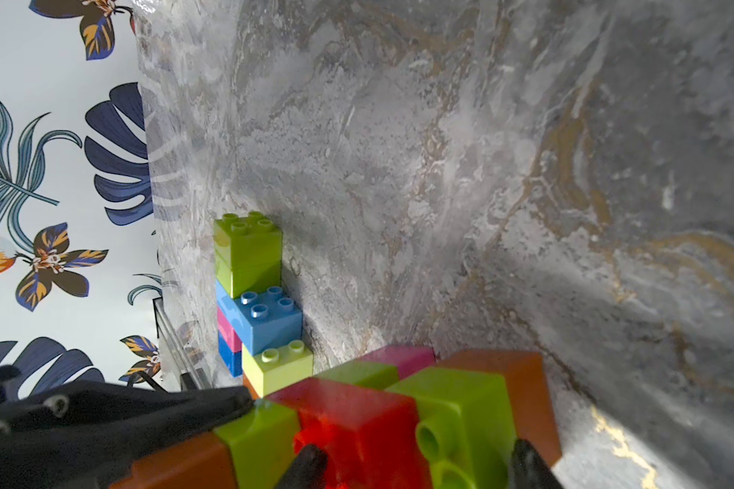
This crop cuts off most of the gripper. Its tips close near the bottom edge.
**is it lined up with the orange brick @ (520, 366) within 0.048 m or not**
yes

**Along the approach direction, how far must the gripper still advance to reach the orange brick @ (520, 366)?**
Only counting the approach direction, the orange brick @ (520, 366) is forward of the fingertip plane by 1.3 cm.

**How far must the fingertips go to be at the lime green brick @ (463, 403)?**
The gap from the gripper tips to the lime green brick @ (463, 403) is around 2.6 cm.

